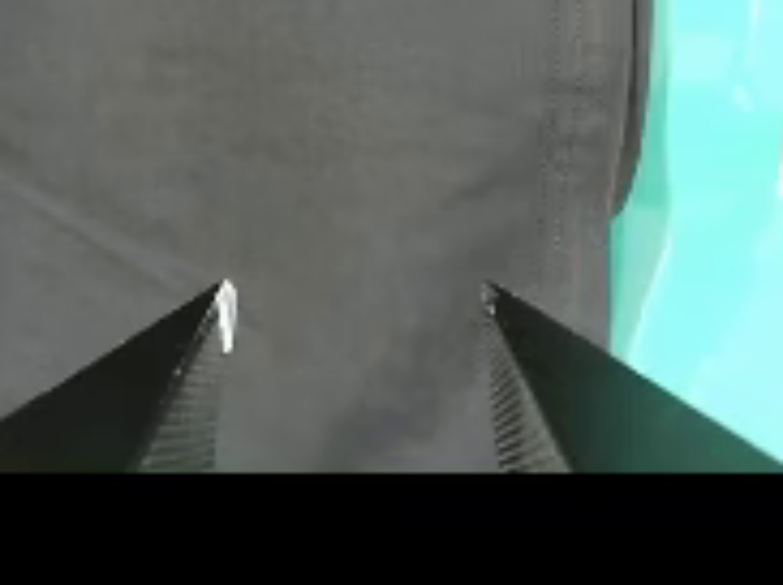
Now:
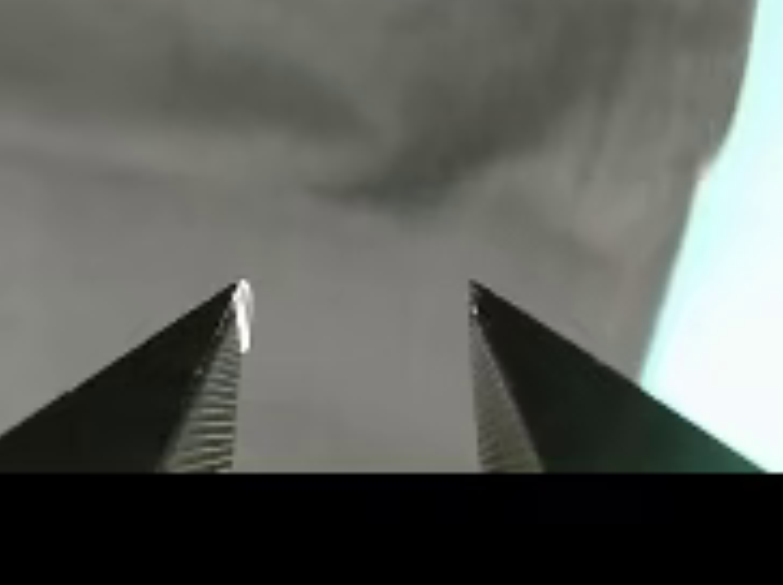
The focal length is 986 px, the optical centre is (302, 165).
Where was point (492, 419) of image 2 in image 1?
on the gripper
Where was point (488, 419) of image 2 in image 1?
on the gripper
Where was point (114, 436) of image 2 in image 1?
on the gripper
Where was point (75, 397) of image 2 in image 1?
on the gripper
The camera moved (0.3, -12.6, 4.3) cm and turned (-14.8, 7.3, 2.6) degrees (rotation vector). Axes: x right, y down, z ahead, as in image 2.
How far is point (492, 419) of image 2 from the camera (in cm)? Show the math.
Match in image 1: it moves with the camera, so can't triangulate
Depth by eye ≈ 15.4 cm
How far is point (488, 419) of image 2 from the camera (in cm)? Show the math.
Match in image 1: it moves with the camera, so can't triangulate
Depth by eye ≈ 15.7 cm
